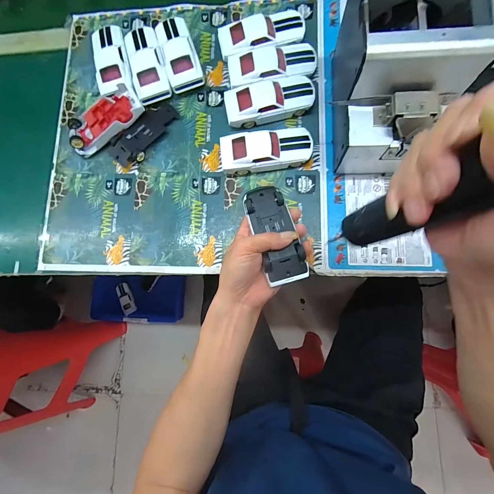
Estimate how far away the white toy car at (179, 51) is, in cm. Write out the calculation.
Opposite edges: (166, 19), (190, 90)
True size ~ 11.8 cm
Size in pixels = sqrt((190 - 166)**2 + (90 - 19)**2) = 75 px
Focal length ~ 270 px
Depth = focal length * true size / size in pixels = 270 * 11.8 / 75 = 42.5 cm
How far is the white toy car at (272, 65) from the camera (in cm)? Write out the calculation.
Opposite edges: (228, 70), (316, 57)
True size ~ 13.5 cm
Size in pixels = sqrt((316 - 228)**2 + (70 - 57)**2) = 89 px
Depth = focal length * true size / size in pixels = 270 * 13.5 / 89 = 41.0 cm
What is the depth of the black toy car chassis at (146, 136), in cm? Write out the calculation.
Opposite edges: (116, 161), (175, 108)
True size ~ 12.2 cm
Size in pixels = sqrt((175 - 116)**2 + (161 - 108)**2) = 79 px
Depth = focal length * true size / size in pixels = 270 * 12.2 / 79 = 41.7 cm
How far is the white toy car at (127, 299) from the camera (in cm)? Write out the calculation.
Opposite edges: (121, 283), (130, 314)
True size ~ 13.6 cm
Size in pixels = sqrt((130 - 121)**2 + (314 - 283)**2) = 32 px
Depth = focal length * true size / size in pixels = 270 * 13.6 / 32 = 114.8 cm
